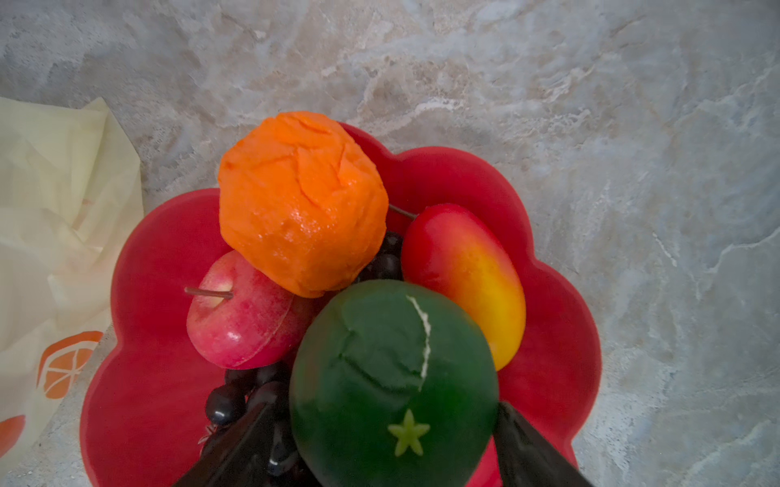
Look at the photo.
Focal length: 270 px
To aim straight at the plastic bag @ (71,208), how far up or down in the gripper's own frame should the gripper travel?
Up 3.1 centimetres

Which way is the red flower plate @ (152,384) from the gripper, left or right?
Left

In the robot's wrist image, does the tool tip move up or down to aim at the dark green round fruit @ (386,360)?
Up

lateral delta fingertips to the plastic bag @ (71,208)
Left 21.2 centimetres

